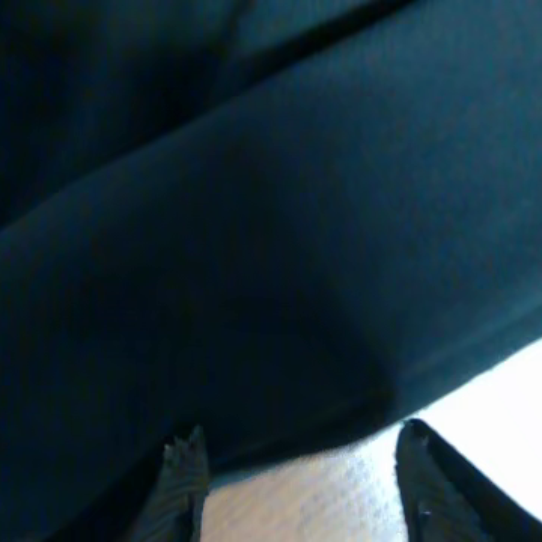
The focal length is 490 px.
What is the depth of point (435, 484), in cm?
6.9
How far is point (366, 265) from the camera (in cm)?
12.4
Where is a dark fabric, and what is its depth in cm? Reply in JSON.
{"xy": [277, 277], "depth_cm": 12.7}
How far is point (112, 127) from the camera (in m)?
0.12
